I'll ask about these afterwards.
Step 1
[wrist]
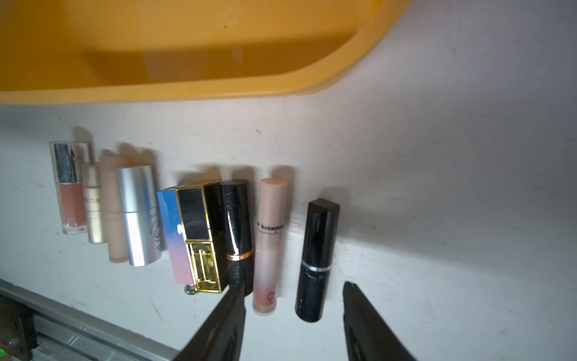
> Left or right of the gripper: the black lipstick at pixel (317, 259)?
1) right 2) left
1
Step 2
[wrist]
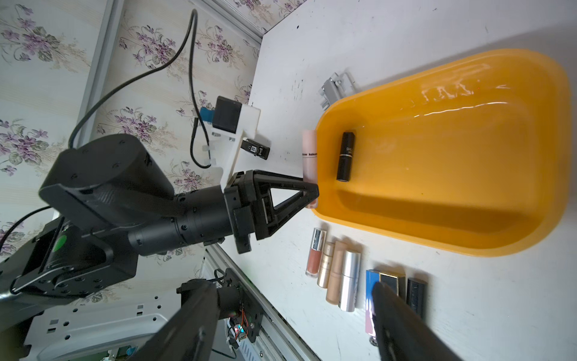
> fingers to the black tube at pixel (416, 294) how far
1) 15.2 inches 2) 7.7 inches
2
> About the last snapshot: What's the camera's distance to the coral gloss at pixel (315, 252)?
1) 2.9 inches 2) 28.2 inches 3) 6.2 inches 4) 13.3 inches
4
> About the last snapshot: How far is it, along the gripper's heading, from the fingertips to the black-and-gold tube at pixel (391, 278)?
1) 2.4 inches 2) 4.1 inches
2
